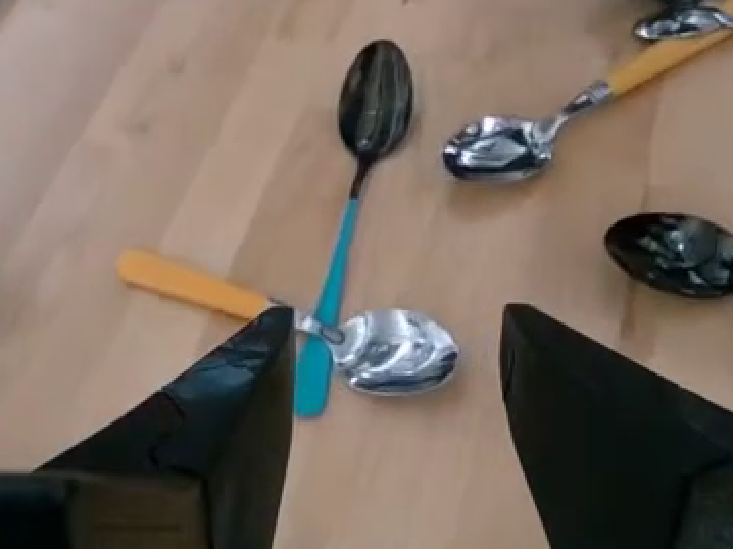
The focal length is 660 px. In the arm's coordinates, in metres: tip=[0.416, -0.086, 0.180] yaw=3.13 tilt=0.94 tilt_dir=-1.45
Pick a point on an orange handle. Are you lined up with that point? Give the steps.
Orange handle: pixel (197, 286)
Going straight down, the gripper lands at: (440, 522)
Offset right in the image: about -0.110 m
Offset up in the image: about 0.113 m
Image right, in the arm's axes = (cos(yaw), sin(yaw)) = (cos(3.13), sin(3.13)) = (-1.000, 0.012)
Image up, in the arm's axes = (-sin(yaw), cos(yaw)) = (-0.012, -1.000)
Move = offset right * image right + offset up * image up = -0.110 * (-1.000, 0.012) + 0.113 * (-0.012, -1.000) = (0.109, -0.114) m
Goal = tip + move = (0.416, -0.086) + (0.109, -0.114) = (0.525, -0.200) m
Distance to move = sqrt(0.109^2 + (-0.114)^2) = 0.158 m
Lined up (within 0.02 m)? 0.158 >= 0.02, so no
